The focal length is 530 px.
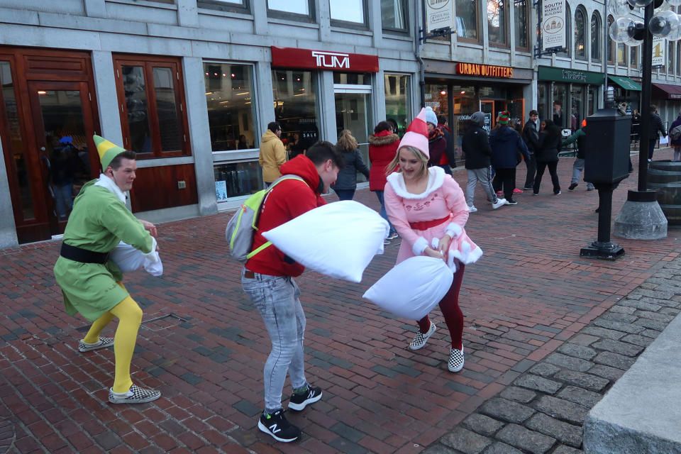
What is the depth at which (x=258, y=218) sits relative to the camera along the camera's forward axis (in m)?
2.91

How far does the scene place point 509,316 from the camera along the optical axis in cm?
475

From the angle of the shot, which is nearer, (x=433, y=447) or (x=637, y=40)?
(x=433, y=447)

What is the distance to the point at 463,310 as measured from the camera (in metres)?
4.98

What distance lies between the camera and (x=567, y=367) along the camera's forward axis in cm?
369

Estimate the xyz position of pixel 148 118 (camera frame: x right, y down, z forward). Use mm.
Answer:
(-3806, -2146, 10438)

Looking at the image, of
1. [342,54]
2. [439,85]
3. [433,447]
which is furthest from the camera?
[439,85]

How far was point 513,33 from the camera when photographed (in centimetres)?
2073

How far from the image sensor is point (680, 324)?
3.41 metres

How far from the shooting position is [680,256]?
6.43m

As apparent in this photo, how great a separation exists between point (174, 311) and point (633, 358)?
161 inches

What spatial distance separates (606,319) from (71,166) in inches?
348

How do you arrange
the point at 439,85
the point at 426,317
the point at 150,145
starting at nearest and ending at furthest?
1. the point at 426,317
2. the point at 150,145
3. the point at 439,85

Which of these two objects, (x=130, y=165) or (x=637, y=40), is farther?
(x=637, y=40)

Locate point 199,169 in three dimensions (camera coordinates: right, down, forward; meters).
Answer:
(-3.00, -1.23, 11.21)

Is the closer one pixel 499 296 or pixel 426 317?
pixel 426 317

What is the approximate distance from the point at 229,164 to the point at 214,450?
31.4ft

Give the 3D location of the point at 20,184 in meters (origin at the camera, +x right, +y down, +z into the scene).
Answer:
(-5.40, -0.71, 8.88)

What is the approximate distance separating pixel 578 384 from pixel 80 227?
3467 millimetres

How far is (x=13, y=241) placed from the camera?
877 centimetres

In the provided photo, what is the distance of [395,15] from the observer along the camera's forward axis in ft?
52.7

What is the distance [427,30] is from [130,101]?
31.9 ft

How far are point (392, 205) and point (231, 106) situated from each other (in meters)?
9.14
